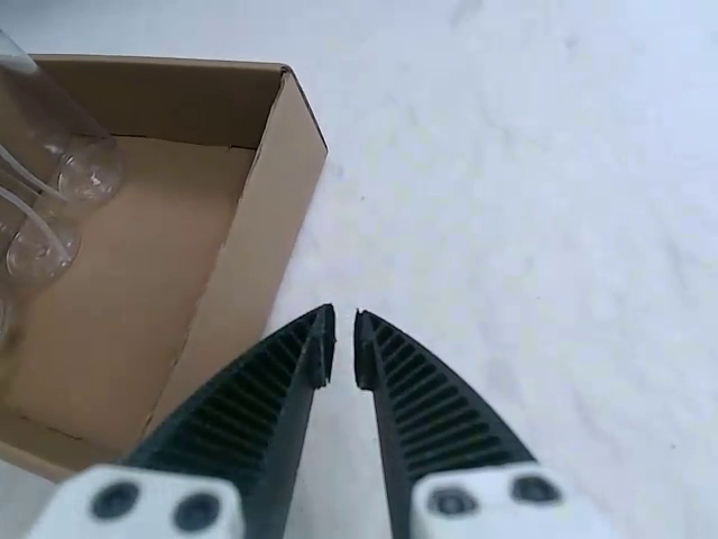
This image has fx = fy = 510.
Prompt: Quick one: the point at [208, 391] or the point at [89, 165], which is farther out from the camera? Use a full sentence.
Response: Measured from the camera, the farther of the point at [89, 165] and the point at [208, 391] is the point at [89, 165].

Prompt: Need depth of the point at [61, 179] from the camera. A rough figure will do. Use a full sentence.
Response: In camera coordinates, the point at [61, 179] has a depth of 26 centimeters.

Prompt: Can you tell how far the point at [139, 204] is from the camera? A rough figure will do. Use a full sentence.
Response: The picture puts the point at [139, 204] at a depth of 26 centimeters.

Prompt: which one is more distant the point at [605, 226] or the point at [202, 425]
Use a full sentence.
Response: Of the point at [605, 226] and the point at [202, 425], the one sitting further away is the point at [605, 226].

